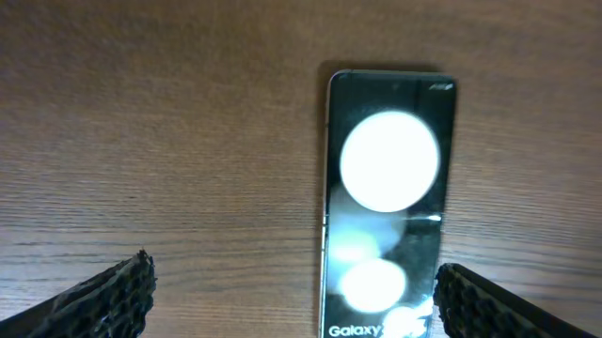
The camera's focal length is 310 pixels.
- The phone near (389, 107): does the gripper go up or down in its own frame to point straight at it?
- up
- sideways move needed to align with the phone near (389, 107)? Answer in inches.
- right: 1.9 inches
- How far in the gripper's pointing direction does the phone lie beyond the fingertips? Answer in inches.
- 3.6 inches
